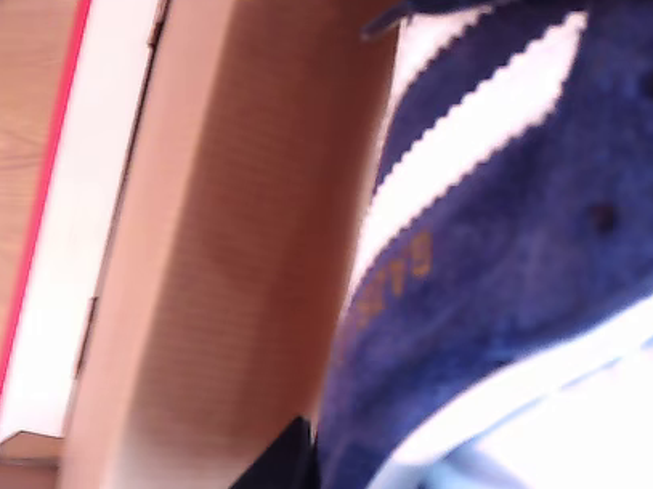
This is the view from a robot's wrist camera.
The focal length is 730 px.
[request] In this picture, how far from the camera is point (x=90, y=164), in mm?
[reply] 387
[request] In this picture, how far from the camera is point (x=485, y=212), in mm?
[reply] 89
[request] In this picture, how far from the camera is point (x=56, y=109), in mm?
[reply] 386
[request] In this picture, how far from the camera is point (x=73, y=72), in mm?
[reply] 386
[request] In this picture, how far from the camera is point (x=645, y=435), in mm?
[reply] 86
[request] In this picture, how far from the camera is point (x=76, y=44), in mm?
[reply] 386
